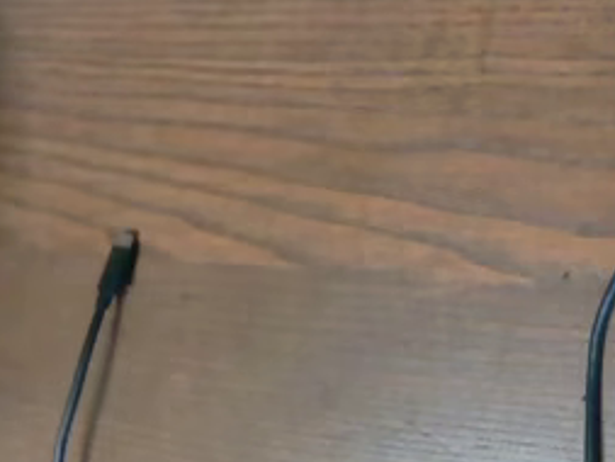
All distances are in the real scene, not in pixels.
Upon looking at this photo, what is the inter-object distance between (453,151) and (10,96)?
0.789 feet

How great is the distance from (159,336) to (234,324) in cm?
4.1

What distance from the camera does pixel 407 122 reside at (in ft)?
1.079

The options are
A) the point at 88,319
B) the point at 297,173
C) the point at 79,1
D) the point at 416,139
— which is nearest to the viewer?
the point at 416,139

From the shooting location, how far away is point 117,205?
15.71 inches

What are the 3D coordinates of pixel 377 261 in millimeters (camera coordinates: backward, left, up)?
(-327, -30, -13)

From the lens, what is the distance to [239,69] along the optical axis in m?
0.374

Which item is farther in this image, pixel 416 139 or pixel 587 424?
pixel 416 139

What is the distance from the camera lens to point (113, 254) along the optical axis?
390mm

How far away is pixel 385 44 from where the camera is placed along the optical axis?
0.338 metres

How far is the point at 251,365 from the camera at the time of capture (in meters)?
0.352

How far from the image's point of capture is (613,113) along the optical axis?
28.6 cm

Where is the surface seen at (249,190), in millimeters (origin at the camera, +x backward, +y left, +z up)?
(-363, 23, 17)

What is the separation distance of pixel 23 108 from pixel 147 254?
10.8 centimetres

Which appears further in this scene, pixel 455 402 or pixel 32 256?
pixel 32 256

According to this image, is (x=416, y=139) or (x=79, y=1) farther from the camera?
(x=79, y=1)

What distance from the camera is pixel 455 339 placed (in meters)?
0.306

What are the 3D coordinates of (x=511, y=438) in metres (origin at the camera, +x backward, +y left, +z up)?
(-0.289, -0.078, -0.080)

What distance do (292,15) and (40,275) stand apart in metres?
0.178

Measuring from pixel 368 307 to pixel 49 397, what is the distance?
0.174 metres

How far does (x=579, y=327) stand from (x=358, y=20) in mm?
160

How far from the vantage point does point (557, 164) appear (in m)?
0.295

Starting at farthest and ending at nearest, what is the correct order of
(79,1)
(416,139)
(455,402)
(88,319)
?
1. (79,1)
2. (88,319)
3. (416,139)
4. (455,402)
